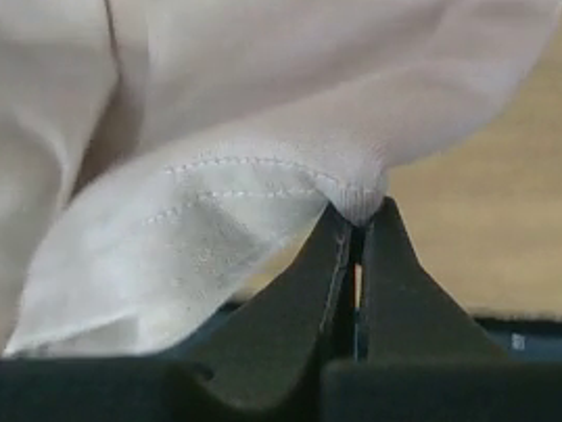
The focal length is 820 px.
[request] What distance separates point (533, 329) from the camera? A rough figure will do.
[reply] 26 cm
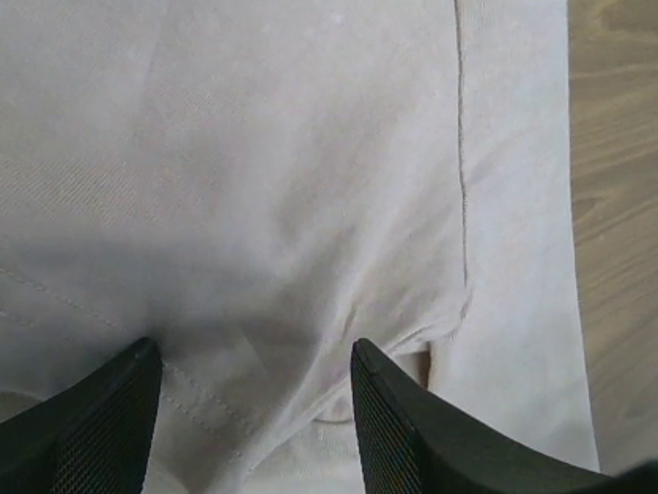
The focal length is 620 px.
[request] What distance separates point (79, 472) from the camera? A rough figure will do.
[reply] 9 cm
